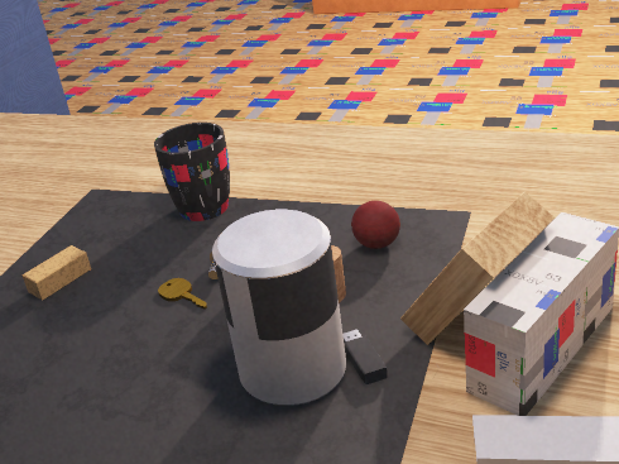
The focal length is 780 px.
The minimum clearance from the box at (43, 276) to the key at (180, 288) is 8.1 cm.
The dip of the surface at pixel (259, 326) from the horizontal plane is 90°.
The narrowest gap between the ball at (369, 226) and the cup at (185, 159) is 13.4 cm.
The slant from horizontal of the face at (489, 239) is 33°.
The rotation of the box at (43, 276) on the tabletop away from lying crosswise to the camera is 51°.
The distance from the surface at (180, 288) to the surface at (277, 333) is 17.9 cm.
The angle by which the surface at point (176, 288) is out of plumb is 90°.
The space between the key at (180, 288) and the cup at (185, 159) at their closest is 9.2 cm.
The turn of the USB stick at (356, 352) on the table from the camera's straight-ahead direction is 15°.
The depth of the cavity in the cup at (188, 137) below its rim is 7.1 cm.
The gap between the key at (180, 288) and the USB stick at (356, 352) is 11.7 cm.
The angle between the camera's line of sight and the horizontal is 32°.
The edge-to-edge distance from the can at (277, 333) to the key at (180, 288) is 6.8 cm.
